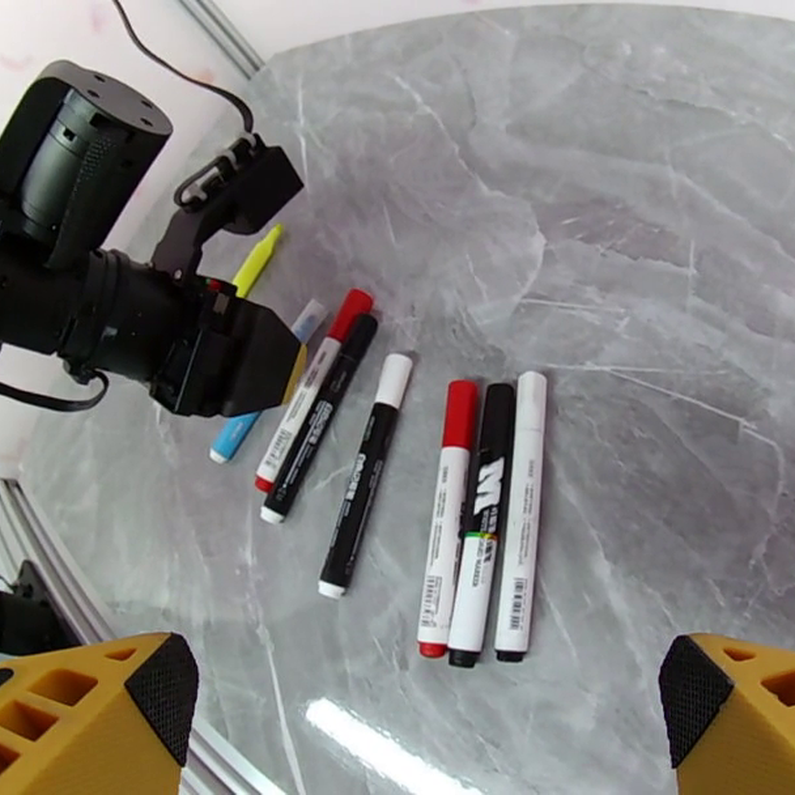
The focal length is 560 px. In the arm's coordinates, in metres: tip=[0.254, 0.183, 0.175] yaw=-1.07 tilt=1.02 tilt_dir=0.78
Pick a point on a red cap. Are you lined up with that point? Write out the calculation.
Red cap: pixel (358, 302)
Where the gripper would land, going straight down: (586, 661)
Gap right in the picture ≈ -0.120 m
Gap up in the picture ≈ 0.228 m
Picture right, in the arm's axes = (cos(yaw), sin(yaw)) = (cos(-1.07), sin(-1.07)) = (0.480, -0.877)
Picture up, in the arm's axes = (-sin(yaw), cos(yaw)) = (0.877, 0.480)
Move = gap right × picture right + gap up × picture up = -0.120 × (0.480, -0.877) + 0.228 × (0.877, 0.480) = (0.142, 0.215) m
Goal = tip + move = (0.254, 0.183) + (0.142, 0.215) = (0.396, 0.398) m
Length of the move = √(0.142² + 0.215²) = 0.258 m
Lined up (within 0.02 m)? 0.258 ≥ 0.02, so no
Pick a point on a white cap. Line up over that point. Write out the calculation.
White cap: pixel (395, 377)
Where the gripper would land, going straight down: (586, 661)
Gap right in the picture ≈ -0.092 m
Gap up in the picture ≈ 0.165 m
Picture right, in the arm's axes = (cos(yaw), sin(yaw)) = (cos(-1.07), sin(-1.07)) = (0.480, -0.877)
Picture up, in the arm's axes = (-sin(yaw), cos(yaw)) = (0.877, 0.480)
Move = gap right × picture right + gap up × picture up = -0.092 × (0.480, -0.877) + 0.165 × (0.877, 0.480) = (0.101, 0.160) m
Goal = tip + move = (0.254, 0.183) + (0.101, 0.160) = (0.355, 0.343) m
Length of the move = √(0.101² + 0.160²) = 0.189 m
Lined up to begin with (within 0.02 m)? 0.189 ≥ 0.02, so no
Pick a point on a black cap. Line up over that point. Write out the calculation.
Black cap: pixel (460, 658)
Where the gripper would land, going straight down: (586, 661)
Gap right in the picture ≈ -0.057 m
Gap up in the picture ≈ 0.006 m
Picture right, in the arm's axes = (cos(yaw), sin(yaw)) = (cos(-1.07), sin(-1.07)) = (0.480, -0.877)
Picture up, in the arm's axes = (-sin(yaw), cos(yaw)) = (0.877, 0.480)
Move = gap right × picture right + gap up × picture up = -0.057 × (0.480, -0.877) + 0.006 × (0.877, 0.480) = (-0.022, 0.053) m
Goal = tip + move = (0.254, 0.183) + (-0.022, 0.053) = (0.232, 0.236) m
Length of the move = √((-0.022)² + 0.053²) = 0.057 m
Lined up to begin with (within 0.02 m)? 0.057 ≥ 0.02, so no
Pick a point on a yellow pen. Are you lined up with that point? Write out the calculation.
Yellow pen: pixel (260, 255)
Where the gripper would land, going straight down: (586, 661)
Gap right in the picture ≈ -0.222 m
Gap up in the picture ≈ 0.314 m
Picture right, in the arm's axes = (cos(yaw), sin(yaw)) = (cos(-1.07), sin(-1.07)) = (0.480, -0.877)
Picture up, in the arm's axes = (-sin(yaw), cos(yaw)) = (0.877, 0.480)
Move = gap right × picture right + gap up × picture up = -0.222 × (0.480, -0.877) + 0.314 × (0.877, 0.480) = (0.169, 0.345) m
Goal = tip + move = (0.254, 0.183) + (0.169, 0.345) = (0.423, 0.528) m
Length of the move = √(0.169² + 0.345²) = 0.384 m
Lined up (within 0.02 m)? 0.384 ≥ 0.02, so no
